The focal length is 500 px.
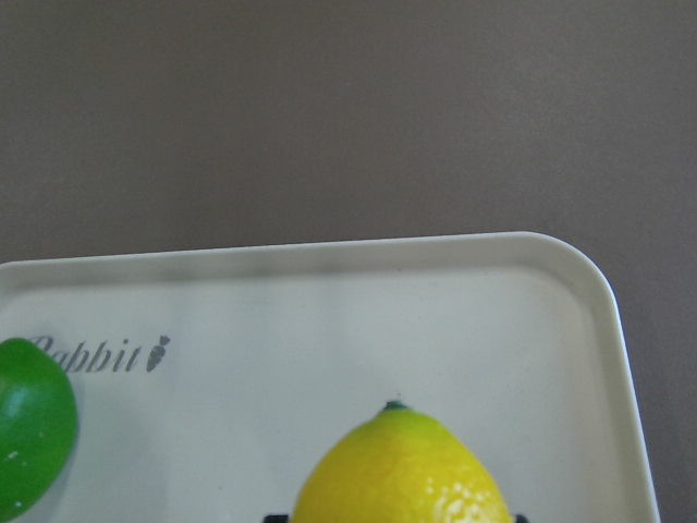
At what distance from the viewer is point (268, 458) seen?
205mm

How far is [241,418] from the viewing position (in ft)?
0.700

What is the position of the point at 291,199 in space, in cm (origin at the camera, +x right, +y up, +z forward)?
(-2.9, 3.0, 25.3)

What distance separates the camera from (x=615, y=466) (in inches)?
7.22

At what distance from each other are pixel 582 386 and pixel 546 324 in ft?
0.090

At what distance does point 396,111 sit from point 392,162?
31 mm

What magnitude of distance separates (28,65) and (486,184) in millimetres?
302

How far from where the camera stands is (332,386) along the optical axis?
0.213 meters

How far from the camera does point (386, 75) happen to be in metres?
0.274

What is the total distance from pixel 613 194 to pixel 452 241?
77mm

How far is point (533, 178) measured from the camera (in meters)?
0.236

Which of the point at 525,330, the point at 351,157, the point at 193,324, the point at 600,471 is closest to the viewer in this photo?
the point at 600,471

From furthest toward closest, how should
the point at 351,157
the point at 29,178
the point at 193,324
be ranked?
1. the point at 29,178
2. the point at 351,157
3. the point at 193,324

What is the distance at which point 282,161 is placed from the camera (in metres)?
0.264

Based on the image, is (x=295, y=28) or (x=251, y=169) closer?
(x=251, y=169)

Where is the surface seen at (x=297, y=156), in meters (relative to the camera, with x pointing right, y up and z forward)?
(-0.027, 0.054, 0.263)

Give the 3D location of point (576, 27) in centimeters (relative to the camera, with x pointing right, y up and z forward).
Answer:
(11.9, 12.2, 26.5)

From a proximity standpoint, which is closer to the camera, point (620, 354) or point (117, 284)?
point (620, 354)

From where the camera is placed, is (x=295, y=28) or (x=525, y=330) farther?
(x=295, y=28)

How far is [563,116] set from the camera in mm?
246

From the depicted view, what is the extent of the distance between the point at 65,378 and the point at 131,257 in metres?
0.061

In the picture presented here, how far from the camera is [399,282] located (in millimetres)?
226

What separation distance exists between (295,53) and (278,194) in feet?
0.305
